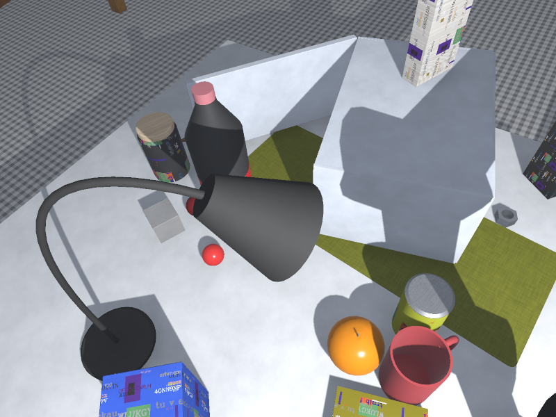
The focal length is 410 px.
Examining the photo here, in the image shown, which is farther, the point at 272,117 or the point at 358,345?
the point at 272,117

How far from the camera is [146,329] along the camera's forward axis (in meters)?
0.654

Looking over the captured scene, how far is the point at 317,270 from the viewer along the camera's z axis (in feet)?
2.352

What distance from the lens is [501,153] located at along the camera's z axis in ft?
2.794

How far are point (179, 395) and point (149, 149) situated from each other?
477 mm

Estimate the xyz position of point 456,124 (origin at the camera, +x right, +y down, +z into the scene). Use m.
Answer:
(0.285, -0.134, 0.649)

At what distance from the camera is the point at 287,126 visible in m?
0.933

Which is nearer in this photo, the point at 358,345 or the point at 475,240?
the point at 358,345

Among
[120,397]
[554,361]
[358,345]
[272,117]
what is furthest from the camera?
[272,117]

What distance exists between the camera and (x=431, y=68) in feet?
2.294

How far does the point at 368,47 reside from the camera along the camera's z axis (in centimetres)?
79.2

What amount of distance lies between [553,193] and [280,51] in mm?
1785

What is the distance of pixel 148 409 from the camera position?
0.453 m

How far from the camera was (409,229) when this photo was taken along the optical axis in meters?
0.669

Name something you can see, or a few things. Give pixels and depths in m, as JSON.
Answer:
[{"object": "ball", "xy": [213, 254], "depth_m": 0.708}, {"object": "jar", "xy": [162, 146], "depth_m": 0.778}, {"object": "mug", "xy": [416, 363], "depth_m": 0.609}, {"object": "block", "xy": [164, 220], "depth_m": 0.741}]

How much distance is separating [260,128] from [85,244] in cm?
43.6

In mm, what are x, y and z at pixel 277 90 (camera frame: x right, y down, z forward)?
(-1, -247, 845)

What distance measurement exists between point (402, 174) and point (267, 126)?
401 mm
